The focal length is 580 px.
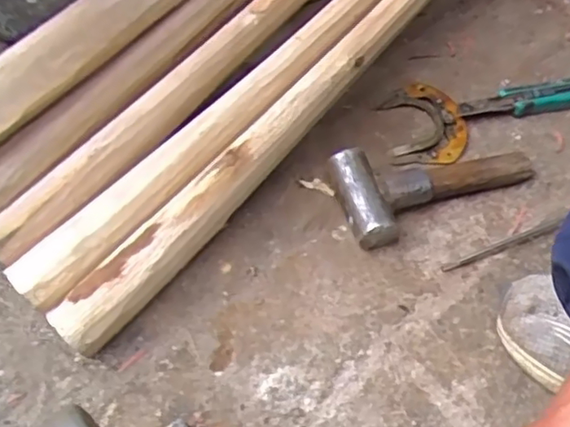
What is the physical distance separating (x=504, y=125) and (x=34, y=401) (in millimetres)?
524

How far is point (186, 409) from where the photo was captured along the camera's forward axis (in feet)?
1.517

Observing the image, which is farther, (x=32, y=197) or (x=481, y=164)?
(x=481, y=164)

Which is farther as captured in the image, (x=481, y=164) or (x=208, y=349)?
(x=481, y=164)

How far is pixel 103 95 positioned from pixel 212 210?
0.526ft

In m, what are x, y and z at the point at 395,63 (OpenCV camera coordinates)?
(0.127, -0.173, 0.672)

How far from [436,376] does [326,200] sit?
19.0 centimetres

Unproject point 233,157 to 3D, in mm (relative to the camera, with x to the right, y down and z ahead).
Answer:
(-45, -49, 509)

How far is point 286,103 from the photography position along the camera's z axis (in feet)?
1.755

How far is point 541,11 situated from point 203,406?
62.4 centimetres

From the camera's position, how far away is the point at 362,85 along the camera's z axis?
0.644 meters

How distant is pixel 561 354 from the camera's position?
0.447 m

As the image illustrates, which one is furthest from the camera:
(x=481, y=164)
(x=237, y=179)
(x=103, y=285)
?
(x=481, y=164)

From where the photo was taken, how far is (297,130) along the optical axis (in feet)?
1.744

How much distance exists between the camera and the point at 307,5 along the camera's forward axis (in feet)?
2.043

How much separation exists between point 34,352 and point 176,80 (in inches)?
10.59

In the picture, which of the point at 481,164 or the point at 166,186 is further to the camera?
the point at 481,164

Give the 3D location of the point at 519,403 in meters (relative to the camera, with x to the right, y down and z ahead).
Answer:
(0.189, 0.153, 0.468)

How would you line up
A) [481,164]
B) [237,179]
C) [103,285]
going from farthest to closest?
[481,164] > [237,179] > [103,285]

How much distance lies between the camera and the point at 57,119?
52.4 centimetres

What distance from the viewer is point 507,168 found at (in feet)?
1.871

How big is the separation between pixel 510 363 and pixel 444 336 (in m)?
0.057

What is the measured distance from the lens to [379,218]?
51.2 centimetres
